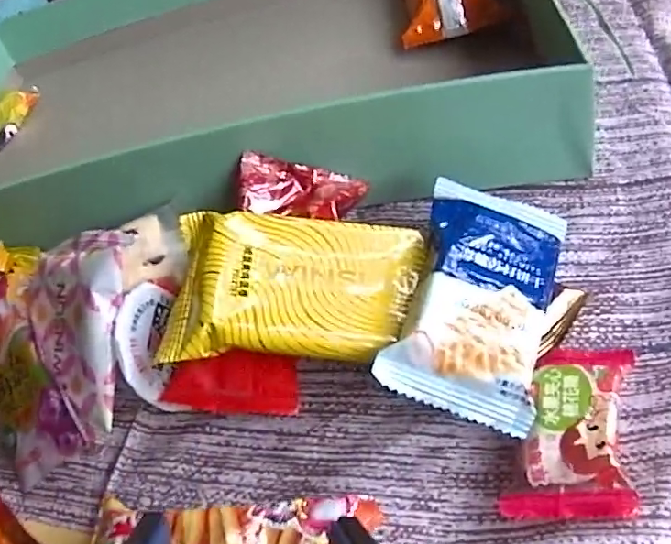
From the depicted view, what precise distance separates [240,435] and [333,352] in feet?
0.162

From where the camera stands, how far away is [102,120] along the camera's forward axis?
40.9 cm

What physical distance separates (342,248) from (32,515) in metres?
0.157

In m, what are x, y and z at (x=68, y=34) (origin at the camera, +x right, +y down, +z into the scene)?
(-0.199, -0.191, 0.479)

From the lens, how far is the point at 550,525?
0.190 m

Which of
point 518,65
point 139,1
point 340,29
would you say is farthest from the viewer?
point 139,1

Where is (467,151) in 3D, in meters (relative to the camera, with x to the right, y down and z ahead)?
(0.055, -0.051, 0.280)

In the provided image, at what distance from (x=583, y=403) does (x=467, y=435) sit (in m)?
0.041

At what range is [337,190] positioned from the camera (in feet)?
0.937

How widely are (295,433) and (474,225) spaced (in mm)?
99

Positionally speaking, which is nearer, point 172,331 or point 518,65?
point 172,331

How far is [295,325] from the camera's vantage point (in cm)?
22.6

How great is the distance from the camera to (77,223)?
310 mm

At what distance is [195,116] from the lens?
38.3 centimetres

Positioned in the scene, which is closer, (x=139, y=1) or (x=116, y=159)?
(x=116, y=159)

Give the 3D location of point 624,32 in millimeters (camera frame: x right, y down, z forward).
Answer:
(169, -142, 354)

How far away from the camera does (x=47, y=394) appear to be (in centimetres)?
23.8

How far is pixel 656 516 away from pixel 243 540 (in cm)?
12.5

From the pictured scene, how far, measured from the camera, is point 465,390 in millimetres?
208

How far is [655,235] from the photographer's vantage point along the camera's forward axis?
257 millimetres

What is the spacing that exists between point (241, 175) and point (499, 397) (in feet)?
0.453

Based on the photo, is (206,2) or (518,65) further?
(206,2)

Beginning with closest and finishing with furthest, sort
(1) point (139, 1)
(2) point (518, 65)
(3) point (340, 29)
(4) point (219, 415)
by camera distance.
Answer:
(4) point (219, 415) < (2) point (518, 65) < (3) point (340, 29) < (1) point (139, 1)
